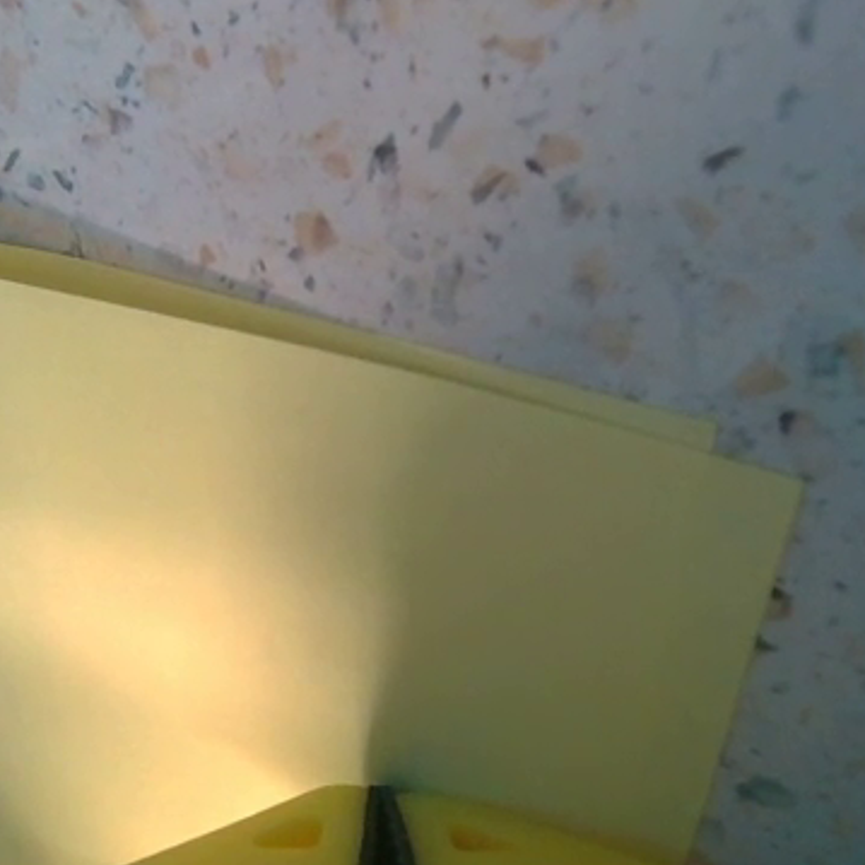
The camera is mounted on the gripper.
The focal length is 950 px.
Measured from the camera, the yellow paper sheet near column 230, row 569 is 3 inches away.
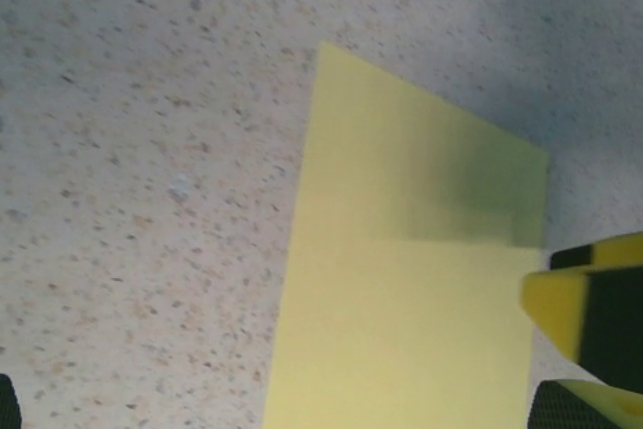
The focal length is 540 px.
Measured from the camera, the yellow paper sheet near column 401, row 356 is 10 inches away.
